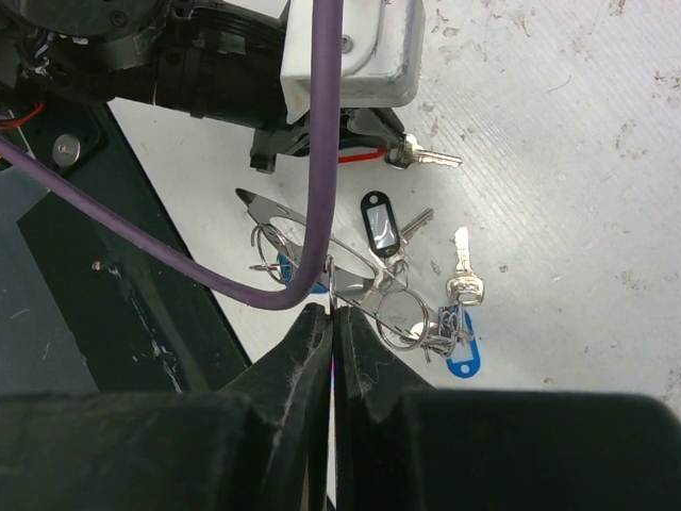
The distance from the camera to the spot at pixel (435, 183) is 13 in.
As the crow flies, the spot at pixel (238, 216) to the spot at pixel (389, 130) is 5 in.
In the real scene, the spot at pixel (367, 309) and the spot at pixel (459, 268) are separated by 3 in, point to point.
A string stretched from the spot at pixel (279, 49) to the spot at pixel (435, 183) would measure 6 in.
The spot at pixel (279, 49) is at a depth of 9 in.
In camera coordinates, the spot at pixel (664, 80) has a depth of 11 in.
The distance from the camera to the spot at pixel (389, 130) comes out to 12 in.
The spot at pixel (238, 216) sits 14 in from the camera.
